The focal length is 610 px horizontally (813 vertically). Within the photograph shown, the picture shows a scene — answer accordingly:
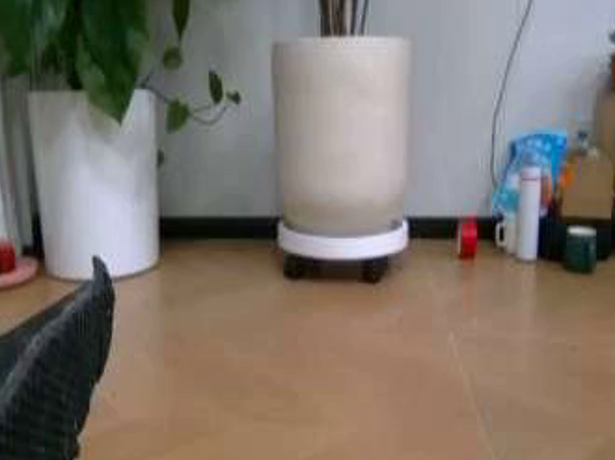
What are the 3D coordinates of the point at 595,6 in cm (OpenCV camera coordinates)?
(98.4, -56.9, 207.0)

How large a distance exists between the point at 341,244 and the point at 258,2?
85.4 cm

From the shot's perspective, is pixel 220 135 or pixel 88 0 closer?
pixel 88 0

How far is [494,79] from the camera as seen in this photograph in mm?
2129

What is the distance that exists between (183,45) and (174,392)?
4.320ft

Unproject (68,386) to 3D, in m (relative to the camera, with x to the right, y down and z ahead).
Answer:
(-0.040, 0.020, 0.099)

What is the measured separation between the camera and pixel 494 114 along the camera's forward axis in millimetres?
2142

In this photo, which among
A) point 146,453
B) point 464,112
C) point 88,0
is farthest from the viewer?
point 464,112

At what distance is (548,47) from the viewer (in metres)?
2.10

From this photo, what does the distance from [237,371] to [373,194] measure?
2.115 ft

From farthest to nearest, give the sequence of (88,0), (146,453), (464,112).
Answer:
1. (464,112)
2. (88,0)
3. (146,453)

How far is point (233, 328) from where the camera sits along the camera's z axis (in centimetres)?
142.4

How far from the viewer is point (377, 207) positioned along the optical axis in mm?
1700

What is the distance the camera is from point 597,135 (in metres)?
2.05

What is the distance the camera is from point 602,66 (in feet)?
6.85

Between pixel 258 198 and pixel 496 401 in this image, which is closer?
pixel 496 401

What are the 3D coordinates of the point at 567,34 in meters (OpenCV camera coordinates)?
(0.898, -0.502, 2.090)

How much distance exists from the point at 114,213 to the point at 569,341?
126.3 centimetres

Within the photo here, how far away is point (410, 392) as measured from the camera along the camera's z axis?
1.12 metres

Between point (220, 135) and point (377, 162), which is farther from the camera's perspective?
point (220, 135)

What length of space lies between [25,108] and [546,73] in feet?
5.91

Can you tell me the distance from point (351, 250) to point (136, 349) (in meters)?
0.64

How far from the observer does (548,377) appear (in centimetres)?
116.3
